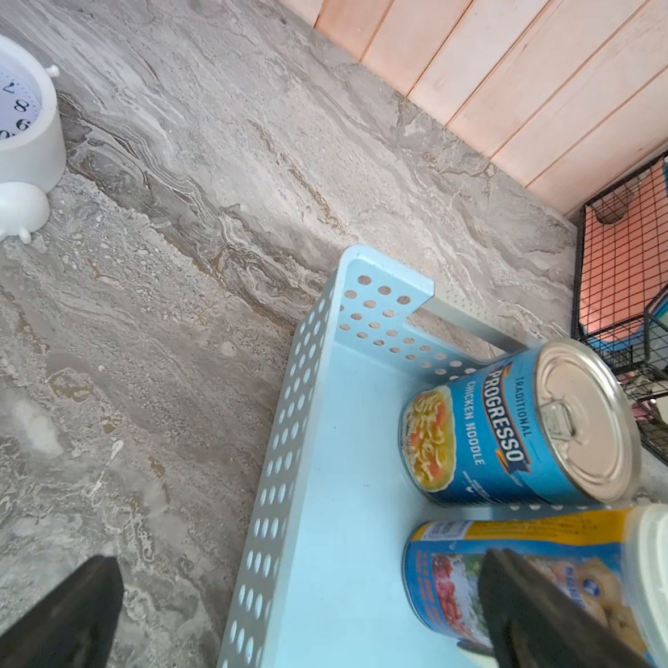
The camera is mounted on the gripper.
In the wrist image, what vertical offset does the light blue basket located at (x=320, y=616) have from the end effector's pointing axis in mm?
Down by 139 mm.
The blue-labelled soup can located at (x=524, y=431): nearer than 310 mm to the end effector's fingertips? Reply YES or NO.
YES.
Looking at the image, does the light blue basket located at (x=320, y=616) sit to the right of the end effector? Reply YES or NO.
YES.
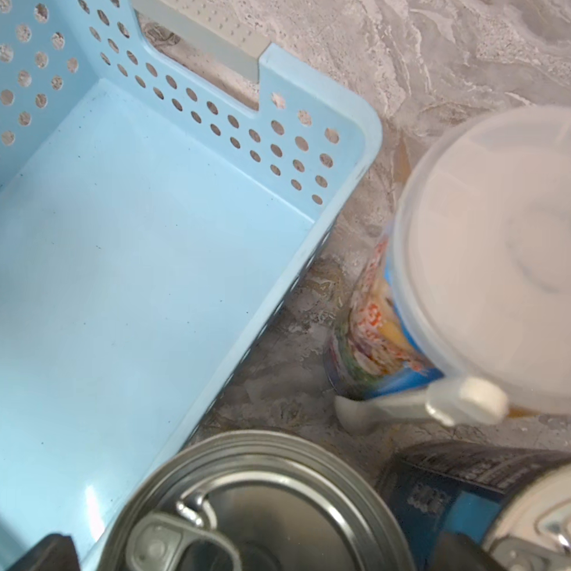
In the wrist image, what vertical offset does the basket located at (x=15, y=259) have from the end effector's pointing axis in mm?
Up by 17 mm.
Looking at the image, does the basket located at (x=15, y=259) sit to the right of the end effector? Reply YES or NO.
NO.
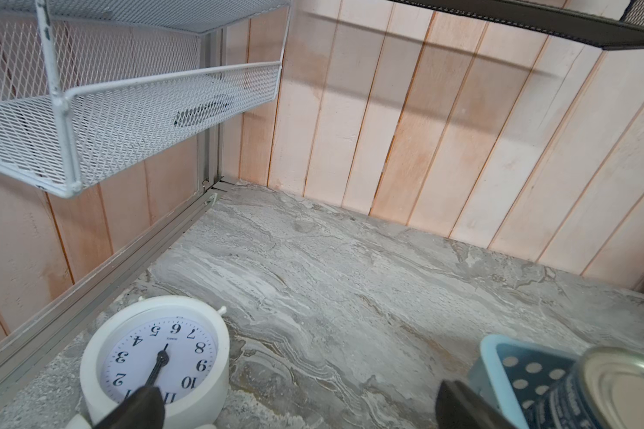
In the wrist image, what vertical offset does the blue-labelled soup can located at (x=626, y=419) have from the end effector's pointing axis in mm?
Down by 35 mm.
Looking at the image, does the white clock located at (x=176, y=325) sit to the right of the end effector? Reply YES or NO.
NO.
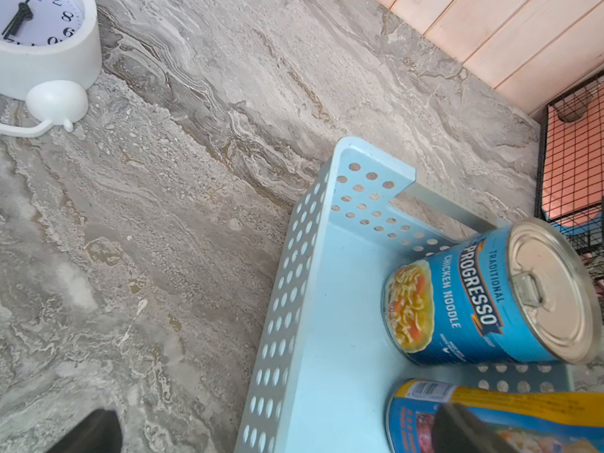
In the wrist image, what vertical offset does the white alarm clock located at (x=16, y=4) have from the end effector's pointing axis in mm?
Up by 112 mm.
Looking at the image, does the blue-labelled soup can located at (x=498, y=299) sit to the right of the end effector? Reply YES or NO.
YES.
